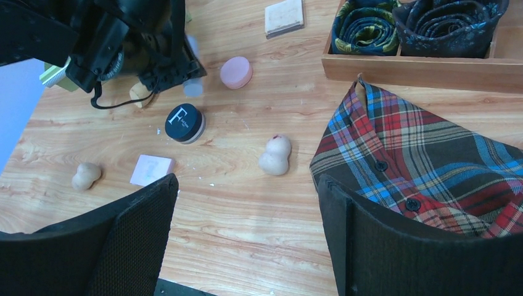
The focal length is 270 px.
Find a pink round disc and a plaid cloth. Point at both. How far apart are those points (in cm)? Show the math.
Pink round disc: at (237, 69), depth: about 43.4 cm
Plaid cloth: at (440, 174), depth: about 26.0 cm
Difference in the image plane: about 26.5 cm
Depth difference = 43.4 - 26.0 = 17.4 cm
Straight-line distance = sqrt(difference in the image plane^2 + depth difference^2) = sqrt(26.5^2 + 17.4^2) = 31.7 cm
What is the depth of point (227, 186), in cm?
37.7
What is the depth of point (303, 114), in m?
0.373
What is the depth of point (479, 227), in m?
0.220
